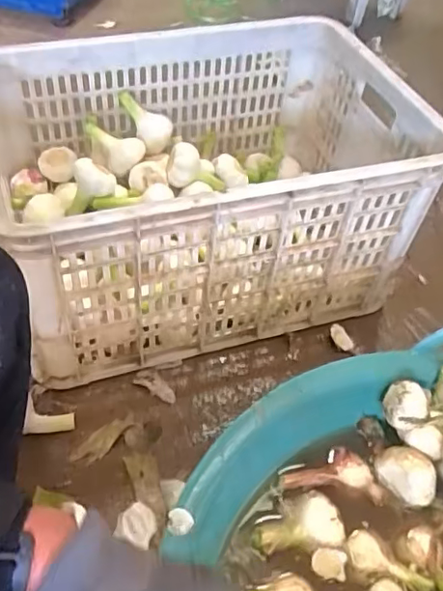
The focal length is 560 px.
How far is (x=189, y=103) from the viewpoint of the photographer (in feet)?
2.76

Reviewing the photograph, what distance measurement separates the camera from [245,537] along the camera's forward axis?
1.683ft

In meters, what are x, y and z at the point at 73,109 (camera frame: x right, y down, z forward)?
(-0.212, -0.267, 0.775)

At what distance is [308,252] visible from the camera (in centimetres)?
67.8

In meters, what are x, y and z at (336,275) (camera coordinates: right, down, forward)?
(0.150, -0.027, 0.737)

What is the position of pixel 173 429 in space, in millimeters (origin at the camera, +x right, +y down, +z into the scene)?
(-60, 163, 699)

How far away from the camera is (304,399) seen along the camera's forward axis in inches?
21.78

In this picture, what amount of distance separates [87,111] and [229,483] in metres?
0.55

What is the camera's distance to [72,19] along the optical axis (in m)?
1.32

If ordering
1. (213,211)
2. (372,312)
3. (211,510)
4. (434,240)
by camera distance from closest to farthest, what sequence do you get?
(211,510), (213,211), (372,312), (434,240)

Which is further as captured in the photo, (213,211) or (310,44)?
(310,44)

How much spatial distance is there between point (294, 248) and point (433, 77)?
0.99 metres

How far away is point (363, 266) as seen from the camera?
74.2 cm

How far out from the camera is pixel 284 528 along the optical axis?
1.715 ft

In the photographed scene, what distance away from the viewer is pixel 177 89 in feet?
2.67

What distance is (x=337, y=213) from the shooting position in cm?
63.7

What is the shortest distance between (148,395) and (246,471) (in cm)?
22.3

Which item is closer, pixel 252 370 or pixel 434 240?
pixel 252 370

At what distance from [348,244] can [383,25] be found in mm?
1122

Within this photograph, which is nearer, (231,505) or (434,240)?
(231,505)

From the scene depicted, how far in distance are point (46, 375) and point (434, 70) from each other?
1.26m

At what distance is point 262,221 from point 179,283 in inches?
4.77

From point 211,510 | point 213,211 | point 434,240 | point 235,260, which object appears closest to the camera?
point 211,510
